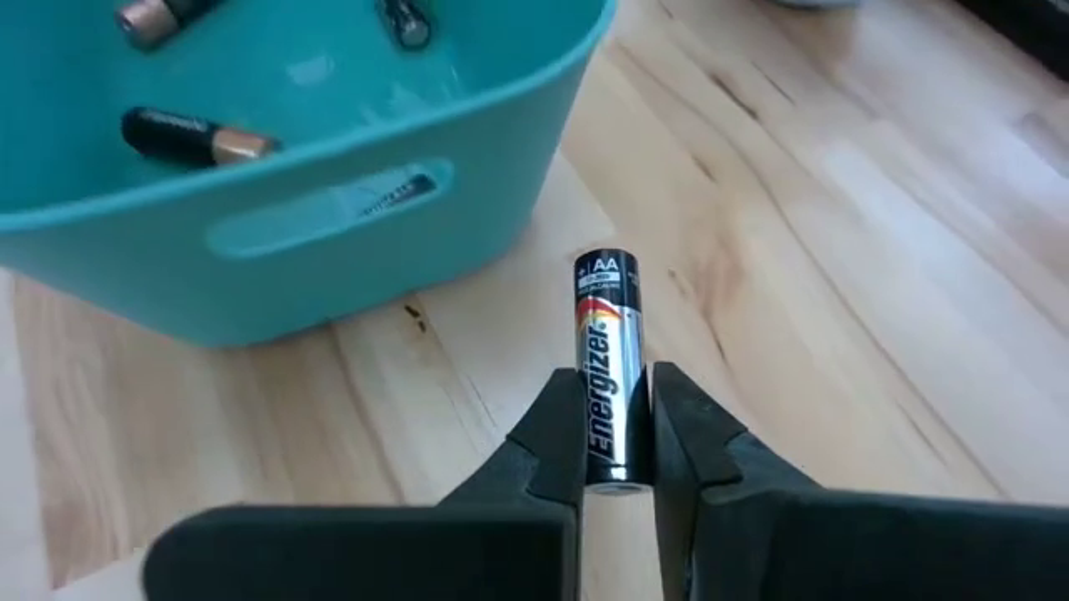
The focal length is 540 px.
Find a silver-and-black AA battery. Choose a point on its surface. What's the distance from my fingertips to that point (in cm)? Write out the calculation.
Where the fingertips would meet: pixel (593, 395), depth ≈ 10.9 cm
Silver-and-black AA battery: pixel (610, 361), depth ≈ 10.1 cm
Forward = object depth − fingertip depth = 10.1 − 10.9 = -0.8 cm
Right of the fingertips ≈ 0.2 cm
Down from the fingertips ≈ -0.8 cm
Distance = √(forward² + right² + down²) = √((-0.8)² + 0.2² + (-0.8)²) = 1.1 cm
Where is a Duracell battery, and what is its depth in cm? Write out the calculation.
Location: (176, 139)
Opposite edges: (193, 165), (203, 121)
Size in pixels = √((203 − 193)² + (165 − 121)²) = 45 px
True size ≈ 1.4 cm
Distance from the camera = focal length × true size / size in pixels = 540 × 1.4 / 45 = 16.8 cm
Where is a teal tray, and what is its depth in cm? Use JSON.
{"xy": [239, 252], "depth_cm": 10.5}
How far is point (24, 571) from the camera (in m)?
0.127
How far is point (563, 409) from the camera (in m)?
0.085
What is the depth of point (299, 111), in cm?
19.5
